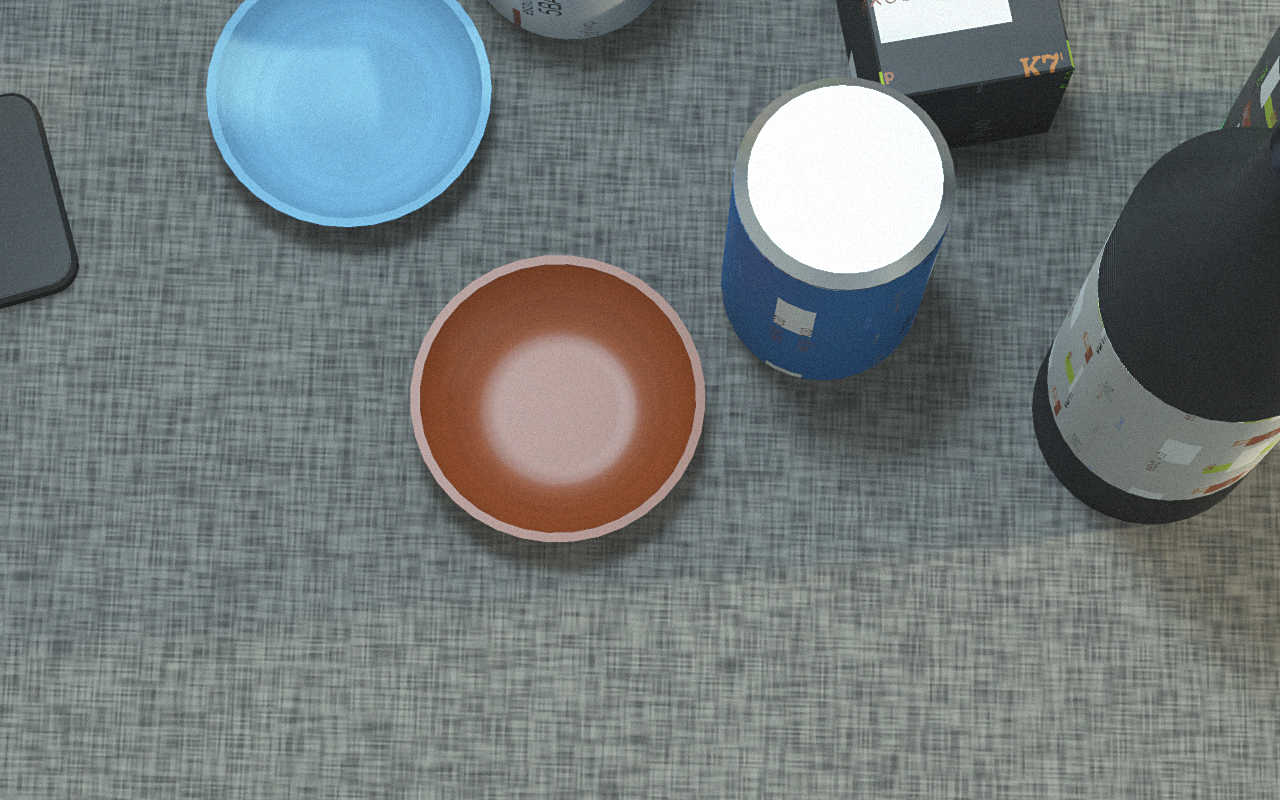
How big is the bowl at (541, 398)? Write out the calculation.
Physical span ≈ 9.4 cm
Opposite edges: (411, 398), (704, 398)
Span in pixels = 704 − 411 = 293 px
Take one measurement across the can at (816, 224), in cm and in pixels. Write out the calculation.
Physical span ≈ 6.3 cm
Opposite edges: (730, 205), (937, 252)
Span in pixels = √((937 − 730)² + (252 − 205)²) = 212 px
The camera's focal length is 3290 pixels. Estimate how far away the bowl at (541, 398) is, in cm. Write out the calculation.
Distance = focal length × physical span ÷ span in pixels = 3290 × 9.4 ÷ 293 = 105.5 cm
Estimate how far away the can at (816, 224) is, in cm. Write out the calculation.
Distance = focal length × physical span ÷ span in pixels = 3290 × 6.3 ÷ 212 = 97.8 cm
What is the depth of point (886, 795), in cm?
105.4
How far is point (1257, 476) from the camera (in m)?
1.079
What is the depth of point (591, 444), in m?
1.076
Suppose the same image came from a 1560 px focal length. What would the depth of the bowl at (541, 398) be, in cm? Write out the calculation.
Distance = focal length × physical span ÷ span in pixels = 1560 × 9.4 ÷ 293 = 50.0 cm
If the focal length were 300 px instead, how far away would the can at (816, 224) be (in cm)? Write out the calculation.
Distance = focal length × physical span ÷ span in pixels = 300 × 6.3 ÷ 212 = 8.9 cm
